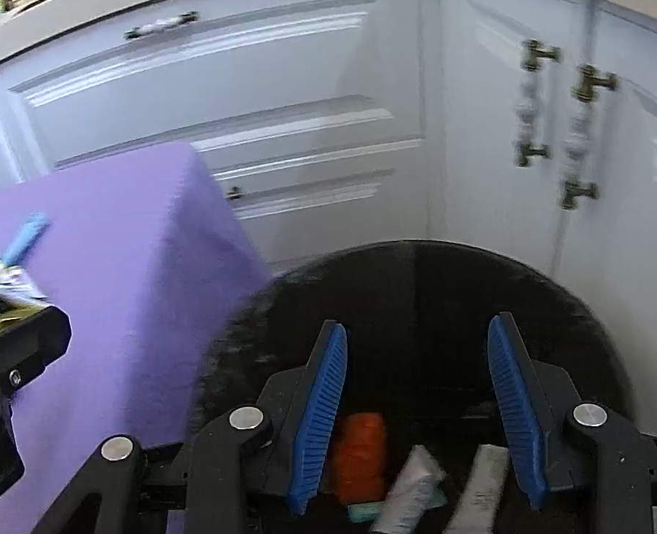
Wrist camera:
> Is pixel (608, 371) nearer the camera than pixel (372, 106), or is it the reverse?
pixel (608, 371)
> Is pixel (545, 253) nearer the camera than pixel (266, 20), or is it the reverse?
pixel (545, 253)
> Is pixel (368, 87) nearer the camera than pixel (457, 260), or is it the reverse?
pixel (457, 260)
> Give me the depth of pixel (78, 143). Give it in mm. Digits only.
687
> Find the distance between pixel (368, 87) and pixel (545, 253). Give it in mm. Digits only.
406
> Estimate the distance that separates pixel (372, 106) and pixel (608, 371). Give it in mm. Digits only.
570
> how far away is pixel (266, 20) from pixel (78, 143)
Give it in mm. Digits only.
397
